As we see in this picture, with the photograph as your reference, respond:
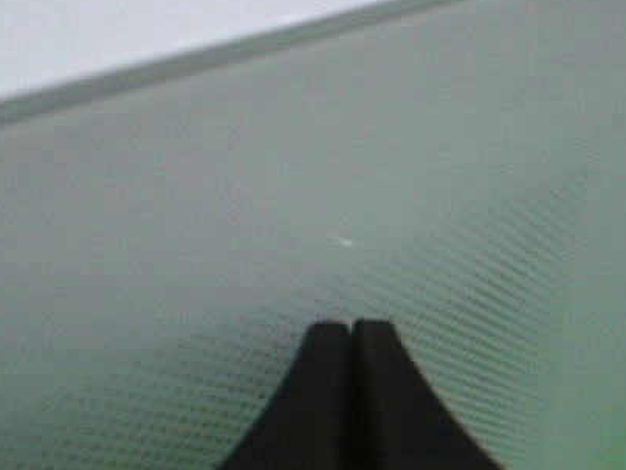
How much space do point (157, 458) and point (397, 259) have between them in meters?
0.050

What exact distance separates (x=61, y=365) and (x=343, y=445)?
4.1 cm

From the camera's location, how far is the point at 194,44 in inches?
3.74

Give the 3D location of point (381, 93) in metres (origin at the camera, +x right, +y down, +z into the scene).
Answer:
(0.010, -0.021, 0.113)

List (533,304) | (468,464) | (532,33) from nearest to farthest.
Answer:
(468,464), (532,33), (533,304)

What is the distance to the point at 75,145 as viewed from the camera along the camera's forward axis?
0.093 meters

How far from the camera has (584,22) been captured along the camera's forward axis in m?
0.128

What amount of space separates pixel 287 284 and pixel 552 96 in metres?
0.058

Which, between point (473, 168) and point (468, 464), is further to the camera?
point (473, 168)

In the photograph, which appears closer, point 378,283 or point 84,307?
point 84,307

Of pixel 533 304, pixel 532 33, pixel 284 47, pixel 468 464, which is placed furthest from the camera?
pixel 533 304

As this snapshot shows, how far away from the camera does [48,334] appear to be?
10.3cm

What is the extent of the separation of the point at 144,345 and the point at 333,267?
1.25 inches

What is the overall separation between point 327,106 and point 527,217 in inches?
2.23

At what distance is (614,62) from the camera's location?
138mm

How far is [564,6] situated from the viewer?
0.406 ft

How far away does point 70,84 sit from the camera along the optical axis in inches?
3.51

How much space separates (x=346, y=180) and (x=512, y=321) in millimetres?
63

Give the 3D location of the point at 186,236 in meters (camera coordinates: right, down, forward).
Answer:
(-0.017, 0.000, 0.107)

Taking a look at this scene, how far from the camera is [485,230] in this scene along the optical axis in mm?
141

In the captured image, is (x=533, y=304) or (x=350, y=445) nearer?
(x=350, y=445)

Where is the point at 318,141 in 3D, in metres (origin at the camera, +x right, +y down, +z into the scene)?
(0.001, -0.014, 0.111)

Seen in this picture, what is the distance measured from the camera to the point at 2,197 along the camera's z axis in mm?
92
